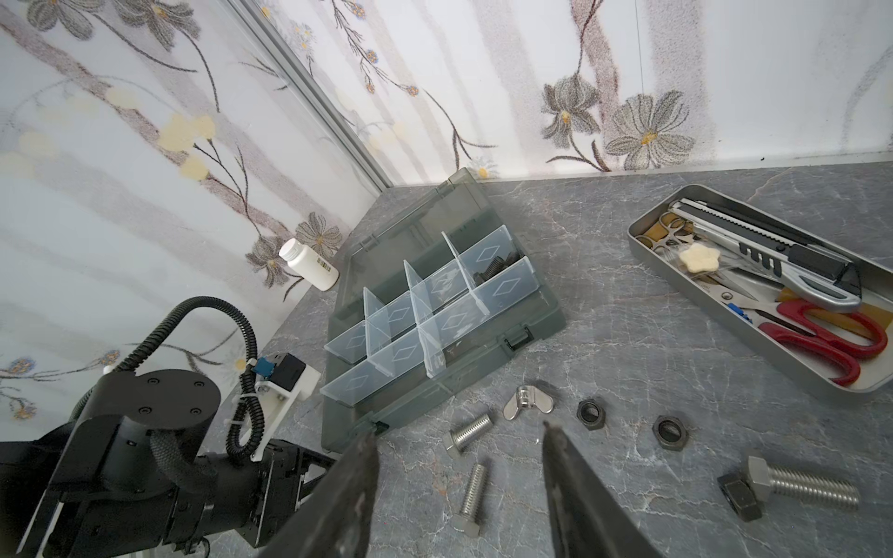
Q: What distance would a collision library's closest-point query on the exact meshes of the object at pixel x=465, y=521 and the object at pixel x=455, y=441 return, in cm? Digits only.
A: 1.9
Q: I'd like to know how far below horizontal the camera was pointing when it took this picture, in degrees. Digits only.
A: 40
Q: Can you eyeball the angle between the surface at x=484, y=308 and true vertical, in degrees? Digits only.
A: 0
